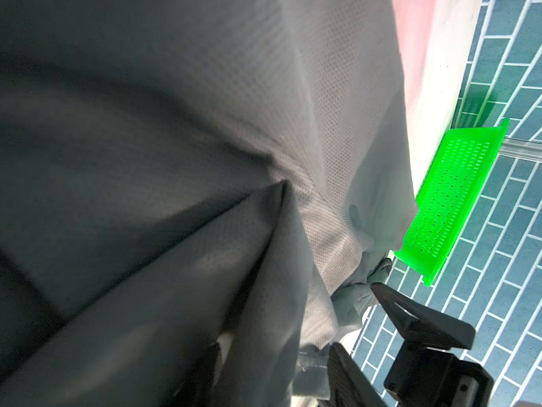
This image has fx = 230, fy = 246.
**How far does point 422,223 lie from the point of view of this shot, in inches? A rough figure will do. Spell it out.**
twenty-one inches

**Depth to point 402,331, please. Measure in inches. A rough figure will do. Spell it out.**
seven inches

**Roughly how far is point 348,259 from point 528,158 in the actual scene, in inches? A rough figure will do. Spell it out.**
thirty-one inches

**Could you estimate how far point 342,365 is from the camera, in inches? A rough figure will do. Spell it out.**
three inches

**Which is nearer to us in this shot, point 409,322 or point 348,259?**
point 348,259

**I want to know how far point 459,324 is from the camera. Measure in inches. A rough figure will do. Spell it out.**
seven inches

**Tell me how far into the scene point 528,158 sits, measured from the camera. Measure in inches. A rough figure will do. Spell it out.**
twenty-four inches

